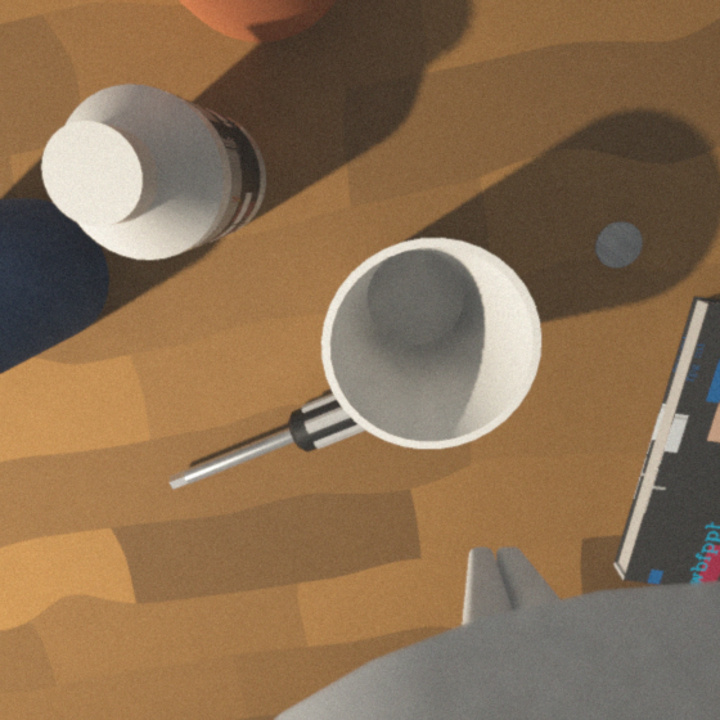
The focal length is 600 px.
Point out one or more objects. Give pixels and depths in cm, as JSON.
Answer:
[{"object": "cup", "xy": [431, 343], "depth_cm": 31.0}, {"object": "coin", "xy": [619, 244], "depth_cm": 29.7}, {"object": "screwdriver", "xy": [304, 431], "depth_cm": 30.7}, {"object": "bottle", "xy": [153, 172], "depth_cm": 18.7}]

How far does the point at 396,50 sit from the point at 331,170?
0.061 meters

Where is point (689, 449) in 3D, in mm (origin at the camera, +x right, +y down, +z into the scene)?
(172, 47, 313)

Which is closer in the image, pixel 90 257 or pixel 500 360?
pixel 500 360

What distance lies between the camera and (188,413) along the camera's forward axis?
13.08 inches

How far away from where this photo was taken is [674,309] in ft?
1.008

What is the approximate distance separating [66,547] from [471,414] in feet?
0.882

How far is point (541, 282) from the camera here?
30.5 centimetres

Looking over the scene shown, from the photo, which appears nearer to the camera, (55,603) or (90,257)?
(90,257)

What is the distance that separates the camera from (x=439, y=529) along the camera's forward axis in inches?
13.73

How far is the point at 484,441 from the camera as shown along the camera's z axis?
0.332 metres

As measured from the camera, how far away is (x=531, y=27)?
0.892ft

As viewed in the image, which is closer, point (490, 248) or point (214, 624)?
point (490, 248)

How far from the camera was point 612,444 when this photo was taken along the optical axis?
0.330m

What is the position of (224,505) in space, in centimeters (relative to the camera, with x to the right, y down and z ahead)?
(-7.9, 8.5, 34.8)

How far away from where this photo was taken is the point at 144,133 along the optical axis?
0.191 meters

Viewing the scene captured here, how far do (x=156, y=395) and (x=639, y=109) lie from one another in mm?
283

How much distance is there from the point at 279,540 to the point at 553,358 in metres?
0.188
